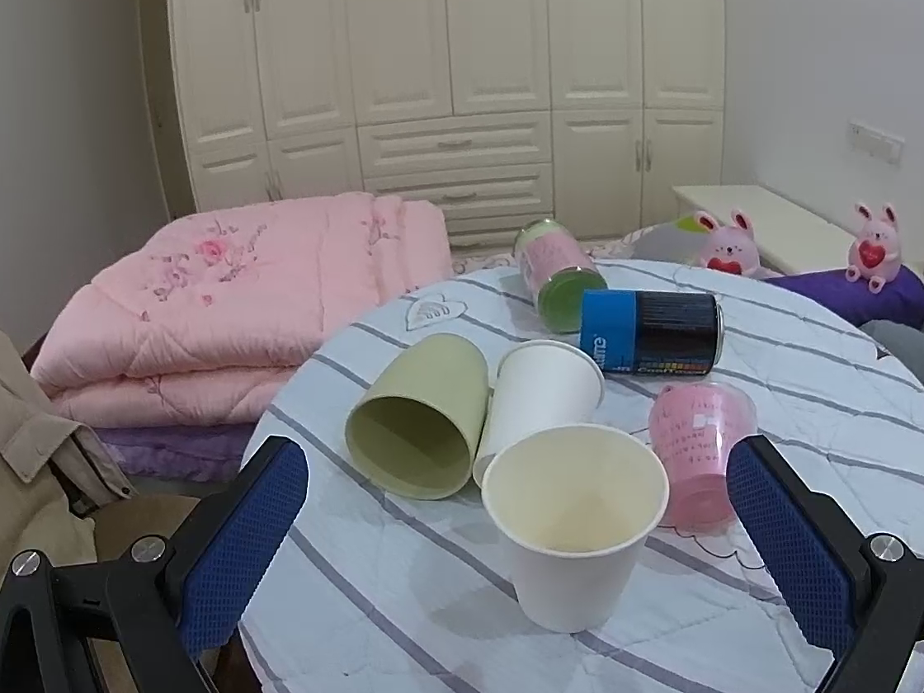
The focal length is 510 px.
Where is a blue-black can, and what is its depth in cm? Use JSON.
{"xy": [649, 333], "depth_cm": 36.6}
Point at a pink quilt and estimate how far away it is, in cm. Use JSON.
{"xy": [237, 304], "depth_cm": 85.8}
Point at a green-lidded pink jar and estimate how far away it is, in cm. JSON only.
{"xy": [556, 275], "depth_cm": 43.1}
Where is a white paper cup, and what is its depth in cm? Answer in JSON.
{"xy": [577, 527], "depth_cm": 23.9}
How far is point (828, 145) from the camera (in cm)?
137.8
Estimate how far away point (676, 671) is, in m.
0.174
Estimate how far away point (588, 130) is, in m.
2.008
